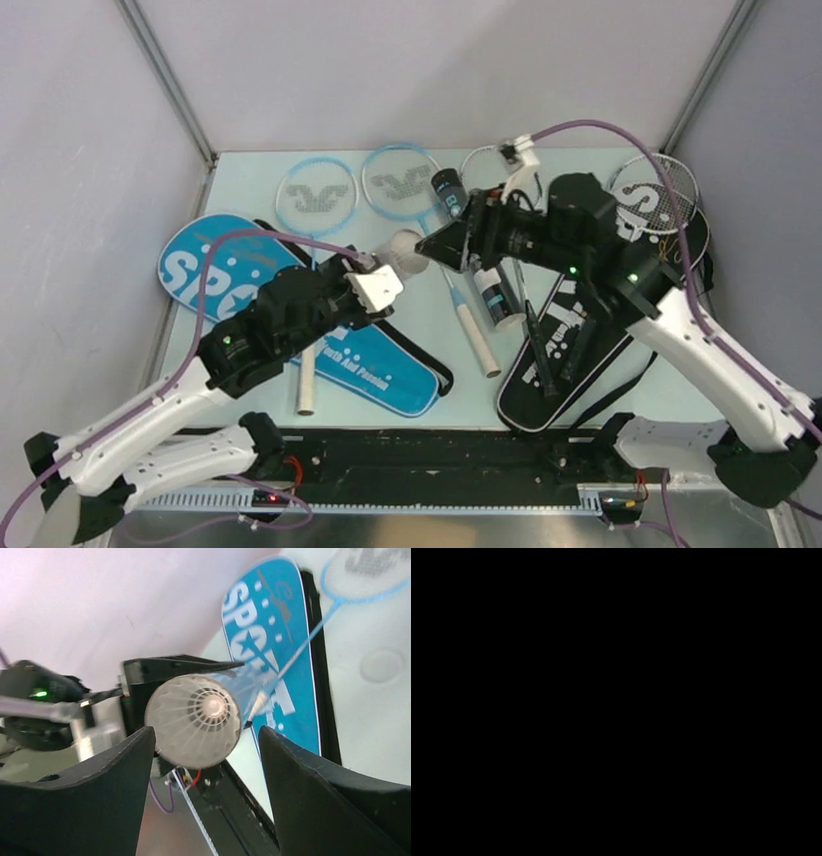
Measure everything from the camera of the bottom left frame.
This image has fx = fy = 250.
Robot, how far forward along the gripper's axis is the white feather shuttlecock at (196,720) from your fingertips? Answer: 2.7 centimetres
